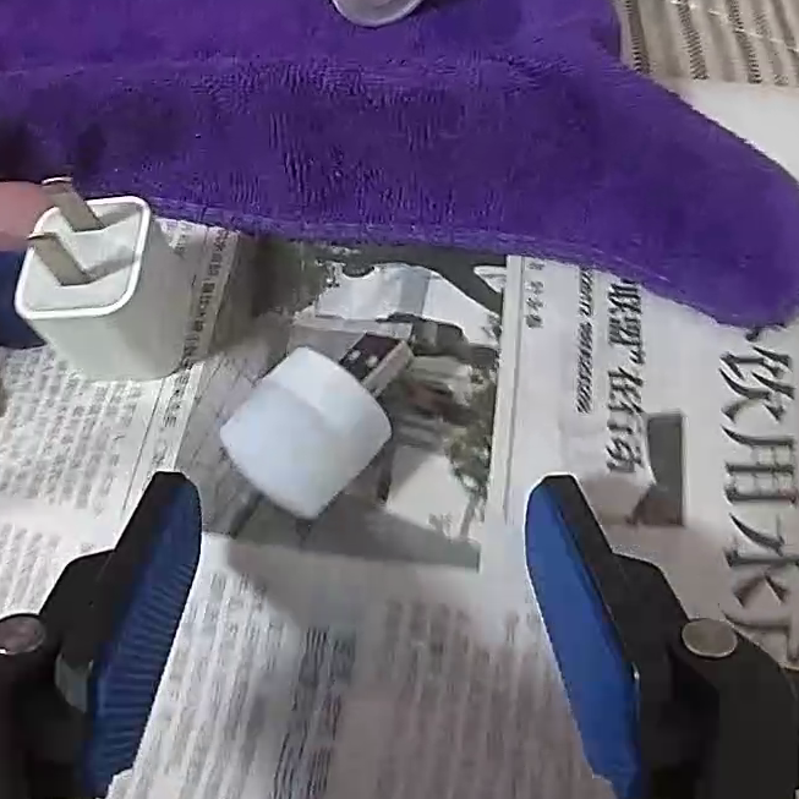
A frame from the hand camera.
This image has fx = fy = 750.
When the small white jar is moved to the white charger, is the motion up or down in the image? Format: JSON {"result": "up"}
In the camera view, which way is the white charger from the small white jar: left or right? Format: JSON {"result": "left"}
Does the small white jar measure narrower than 2 in? Format: JSON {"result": true}
